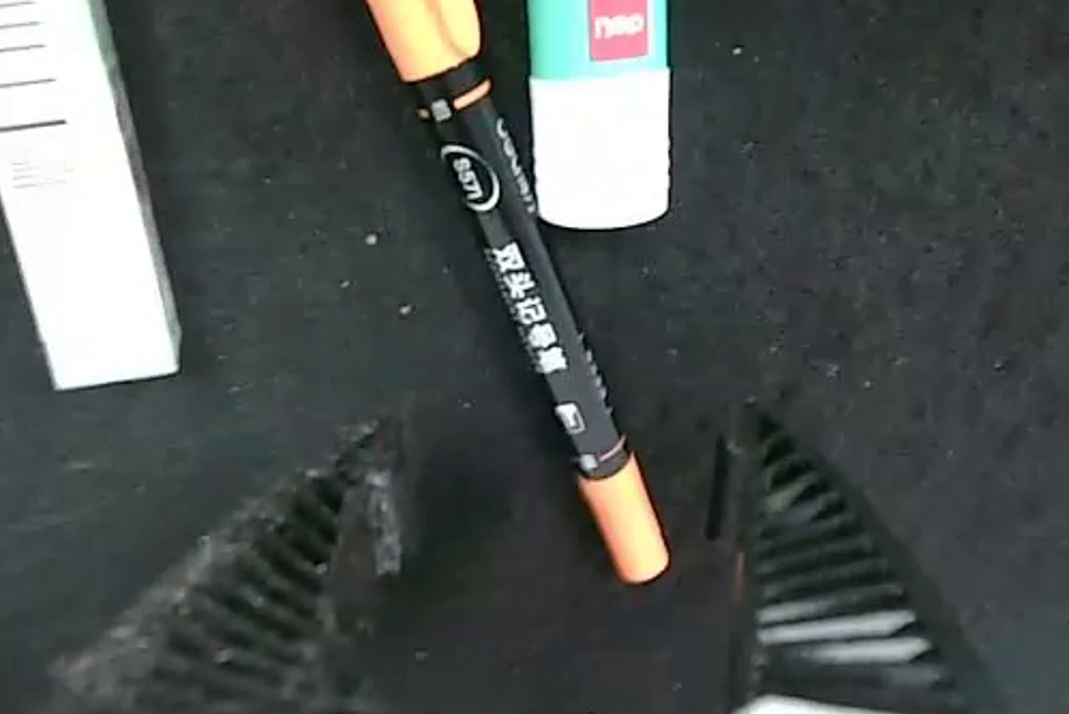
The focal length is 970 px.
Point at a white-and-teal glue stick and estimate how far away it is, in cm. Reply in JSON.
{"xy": [596, 50], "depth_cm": 13.9}
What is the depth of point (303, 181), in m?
0.146
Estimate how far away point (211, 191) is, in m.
0.143
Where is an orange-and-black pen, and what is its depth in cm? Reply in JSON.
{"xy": [513, 266], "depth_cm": 15.2}
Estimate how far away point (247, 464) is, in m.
0.159
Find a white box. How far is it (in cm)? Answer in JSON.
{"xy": [50, 146], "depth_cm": 12.7}
